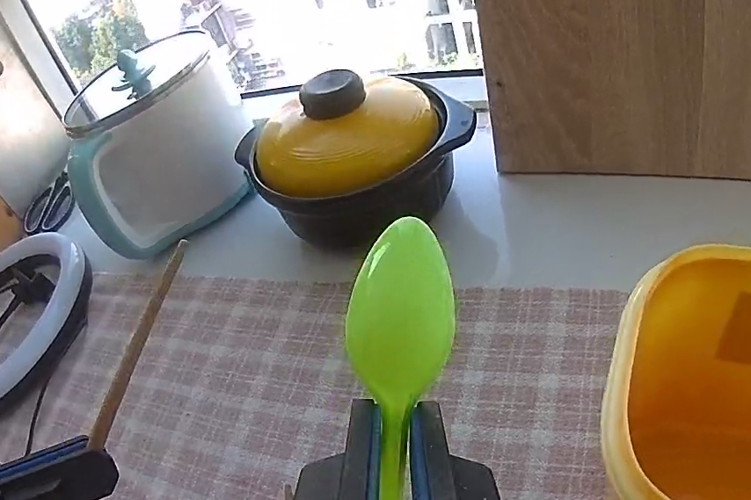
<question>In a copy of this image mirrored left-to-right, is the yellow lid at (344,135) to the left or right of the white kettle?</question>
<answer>left</answer>
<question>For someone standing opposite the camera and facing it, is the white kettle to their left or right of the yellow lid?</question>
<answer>right</answer>
